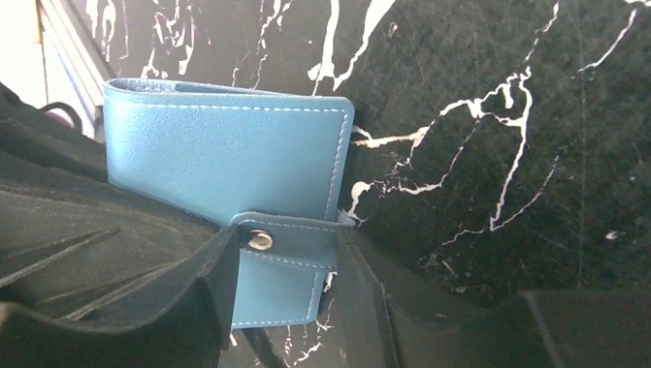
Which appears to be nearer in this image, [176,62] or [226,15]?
[226,15]

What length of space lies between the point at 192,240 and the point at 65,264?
1.63 inches

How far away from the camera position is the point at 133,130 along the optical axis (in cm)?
11.9

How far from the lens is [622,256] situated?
95 mm

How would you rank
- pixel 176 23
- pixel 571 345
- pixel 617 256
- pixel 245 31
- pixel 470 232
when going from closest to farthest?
pixel 571 345 → pixel 617 256 → pixel 470 232 → pixel 245 31 → pixel 176 23

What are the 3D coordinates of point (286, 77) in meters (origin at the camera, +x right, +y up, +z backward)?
(-0.015, 0.041, -0.163)

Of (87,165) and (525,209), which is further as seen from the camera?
(87,165)

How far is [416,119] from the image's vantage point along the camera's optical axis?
124 millimetres

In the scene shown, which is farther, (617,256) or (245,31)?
(245,31)

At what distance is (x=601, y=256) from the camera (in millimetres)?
97

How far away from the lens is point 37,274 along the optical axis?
0.13 metres

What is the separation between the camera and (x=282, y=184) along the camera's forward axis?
0.14 m

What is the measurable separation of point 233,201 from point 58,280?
64mm

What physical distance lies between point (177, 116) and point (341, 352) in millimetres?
118

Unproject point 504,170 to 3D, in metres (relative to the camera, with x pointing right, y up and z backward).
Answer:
(0.044, 0.003, -0.109)

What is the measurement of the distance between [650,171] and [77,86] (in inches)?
18.14

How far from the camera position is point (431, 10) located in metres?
0.11

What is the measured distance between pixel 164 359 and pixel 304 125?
79 mm

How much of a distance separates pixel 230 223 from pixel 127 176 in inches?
1.44

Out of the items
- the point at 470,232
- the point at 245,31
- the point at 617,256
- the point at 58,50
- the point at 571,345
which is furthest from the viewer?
the point at 58,50

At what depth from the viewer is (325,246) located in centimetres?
15.1

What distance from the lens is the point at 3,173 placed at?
108 millimetres

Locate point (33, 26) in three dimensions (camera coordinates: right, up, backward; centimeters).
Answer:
(-35.4, 19.1, -47.8)
